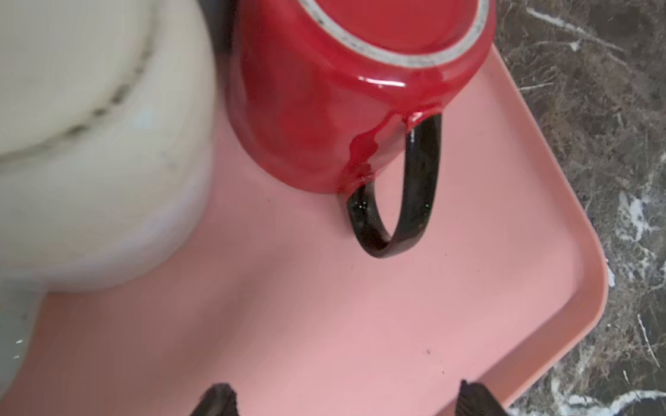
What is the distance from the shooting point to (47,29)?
0.075 metres

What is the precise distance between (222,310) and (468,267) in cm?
11.7

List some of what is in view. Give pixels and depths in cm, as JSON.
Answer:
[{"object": "red mug", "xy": [361, 28], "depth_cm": 10.7}, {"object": "pink tray", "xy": [338, 349], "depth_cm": 17.2}]

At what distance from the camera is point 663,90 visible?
0.279 m

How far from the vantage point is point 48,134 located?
0.072m

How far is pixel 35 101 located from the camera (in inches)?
2.83

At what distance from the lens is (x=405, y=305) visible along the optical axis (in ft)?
0.605

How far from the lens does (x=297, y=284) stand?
17.3 centimetres

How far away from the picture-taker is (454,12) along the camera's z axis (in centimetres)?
11.8

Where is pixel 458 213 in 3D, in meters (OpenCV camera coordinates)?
(0.064, 0.002, 0.203)

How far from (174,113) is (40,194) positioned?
0.088 ft

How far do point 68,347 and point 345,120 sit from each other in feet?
0.398

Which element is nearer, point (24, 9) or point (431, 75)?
point (24, 9)

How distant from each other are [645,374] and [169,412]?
9.46 inches

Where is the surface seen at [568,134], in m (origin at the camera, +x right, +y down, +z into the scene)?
(0.148, -0.043, 0.242)

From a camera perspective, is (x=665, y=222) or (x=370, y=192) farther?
(x=665, y=222)

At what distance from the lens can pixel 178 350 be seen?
0.508ft

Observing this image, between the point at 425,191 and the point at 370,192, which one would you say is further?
the point at 370,192
